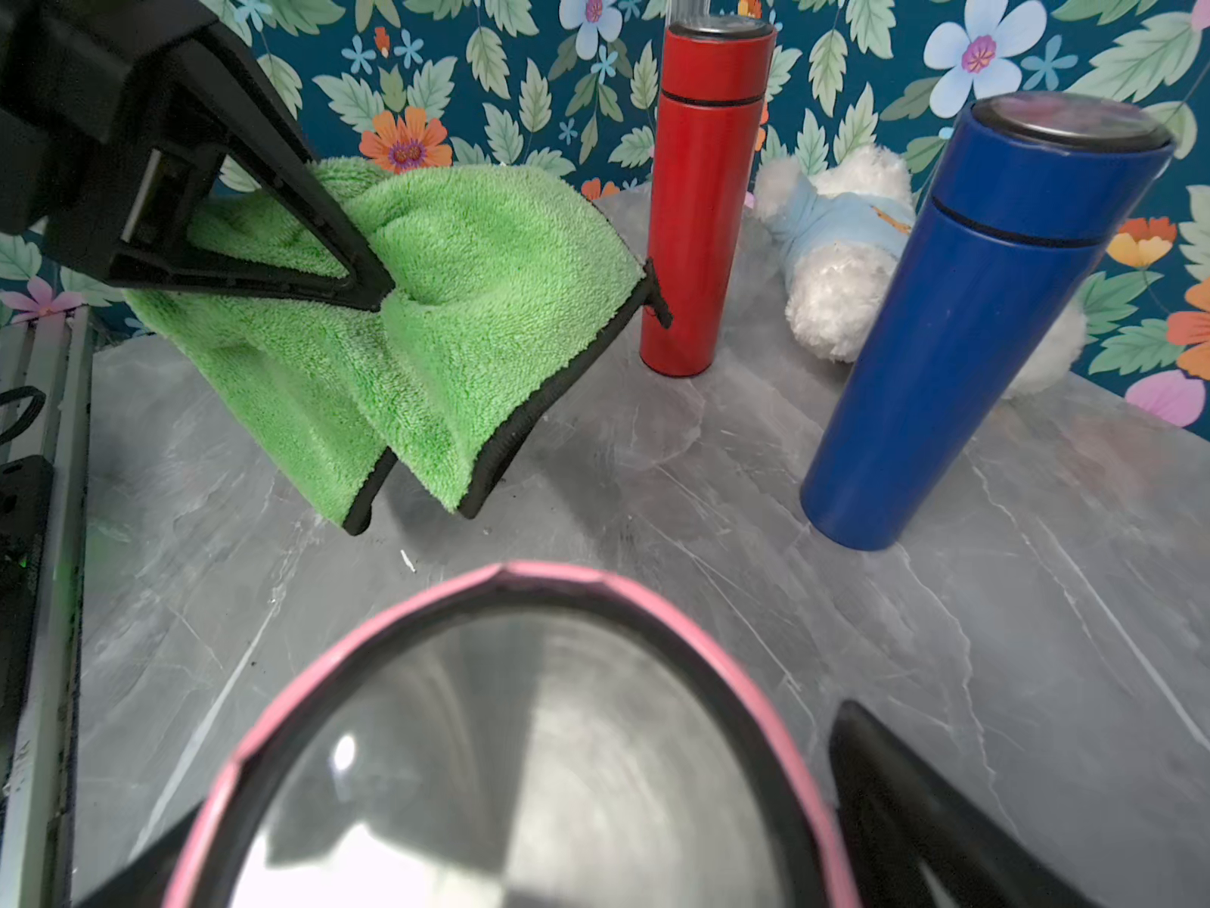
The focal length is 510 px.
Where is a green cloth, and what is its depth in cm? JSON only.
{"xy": [511, 266], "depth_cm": 18.7}
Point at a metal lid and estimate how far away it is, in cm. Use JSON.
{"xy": [1056, 118], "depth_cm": 17.2}
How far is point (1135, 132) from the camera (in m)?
0.164
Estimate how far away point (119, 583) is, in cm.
31.5
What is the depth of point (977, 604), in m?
0.293
